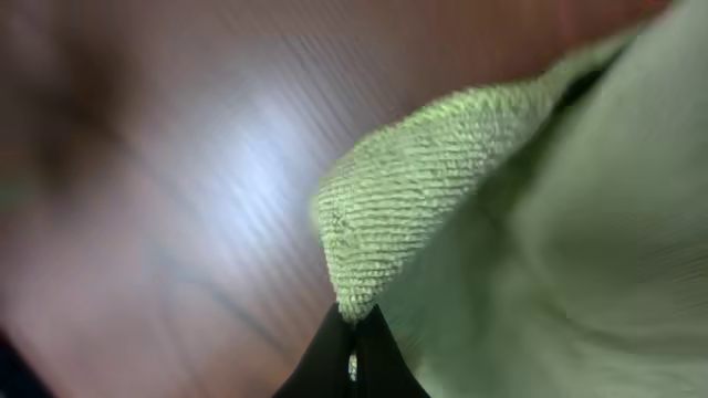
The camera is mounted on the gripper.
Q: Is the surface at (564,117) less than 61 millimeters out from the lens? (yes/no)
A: no
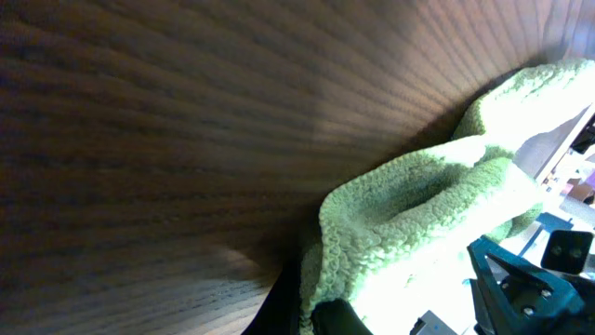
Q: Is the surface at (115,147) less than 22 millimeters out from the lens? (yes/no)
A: no
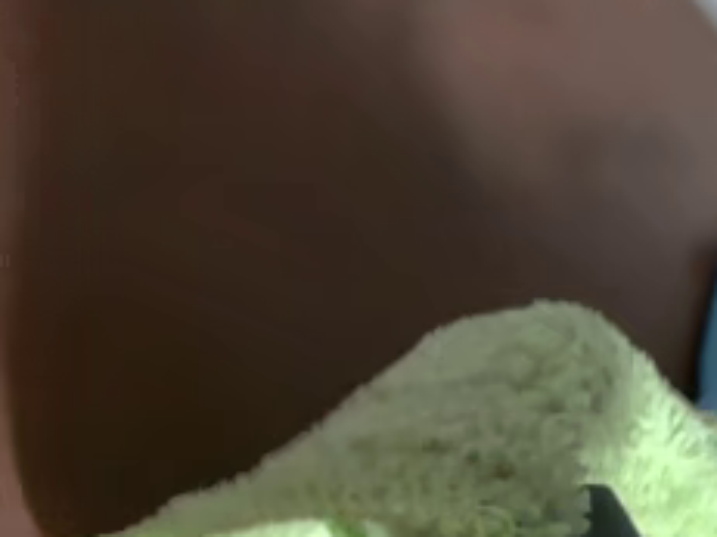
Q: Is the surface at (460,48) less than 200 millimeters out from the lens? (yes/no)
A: no
